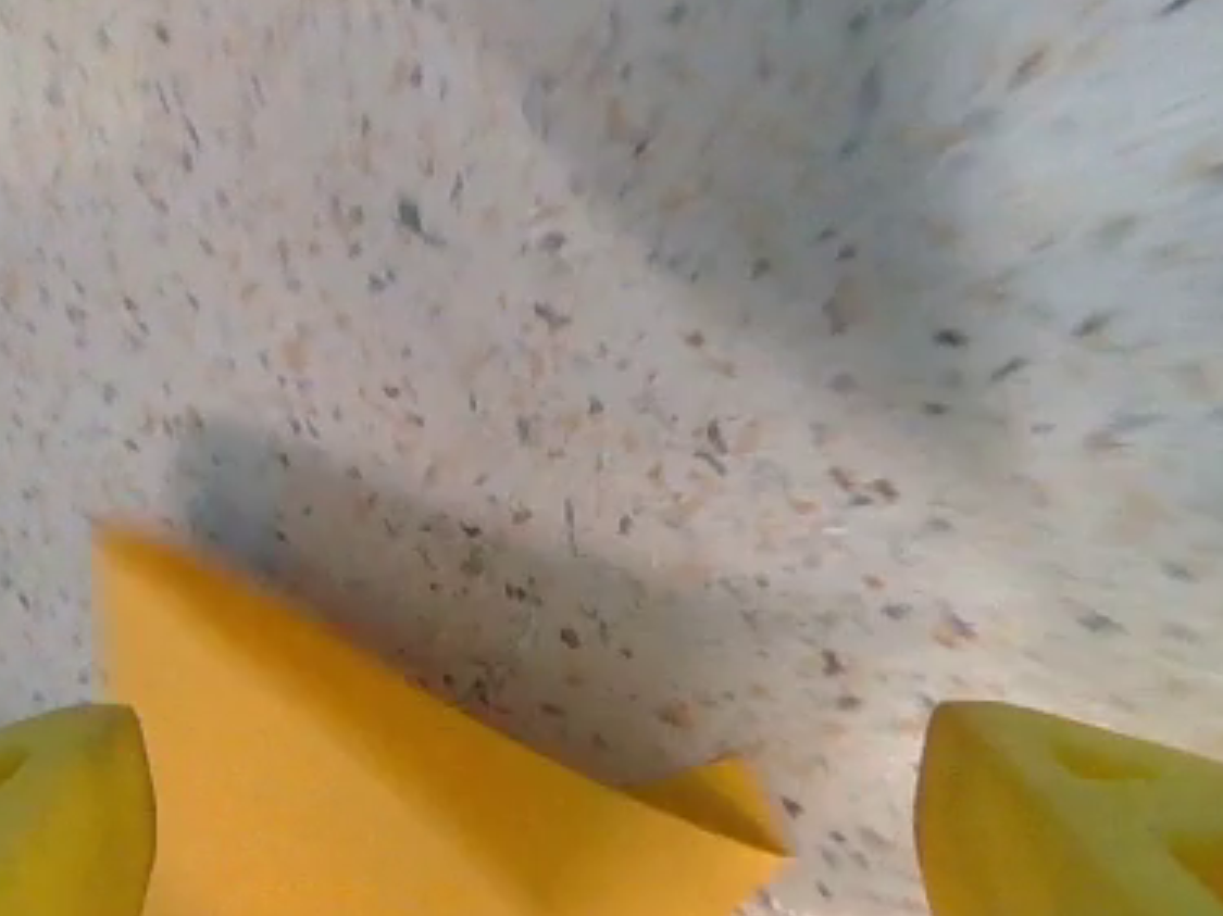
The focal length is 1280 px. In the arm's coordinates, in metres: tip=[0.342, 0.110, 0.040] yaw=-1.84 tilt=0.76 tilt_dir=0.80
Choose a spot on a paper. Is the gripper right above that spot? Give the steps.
Paper: at (379, 839)
Where the gripper would land: (752, 640)
Offset right in the image: about -0.038 m
Offset up in the image: about -0.028 m
Image right, in the arm's axes = (cos(yaw), sin(yaw)) = (cos(-1.84), sin(-1.84)) = (-0.266, -0.964)
Image up, in the arm's axes = (-sin(yaw), cos(yaw)) = (0.964, -0.266)
Move = offset right * image right + offset up * image up = -0.038 * (-0.266, -0.964) + (-0.028) * (0.964, -0.266) = (-0.017, 0.044) m
New position = tip + move = (0.342, 0.110) + (-0.017, 0.044) = (0.325, 0.154) m
Length of the move = sqrt((-0.017)^2 + 0.044^2) = 0.047 m
Lined up (within 0.02 m)? 0.047 >= 0.02, so no
